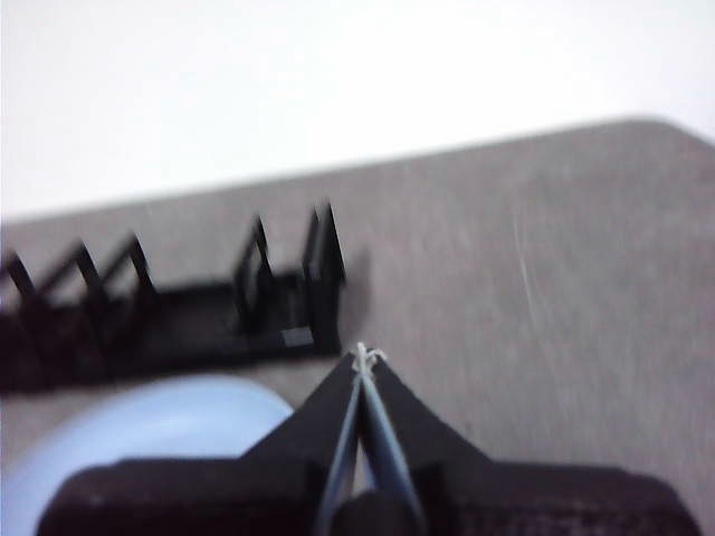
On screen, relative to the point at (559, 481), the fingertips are higher.
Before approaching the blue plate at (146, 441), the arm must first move 14.6 cm left and 15.9 cm down.
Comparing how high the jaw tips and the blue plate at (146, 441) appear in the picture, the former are higher.
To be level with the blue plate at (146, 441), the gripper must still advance 15.8 cm.
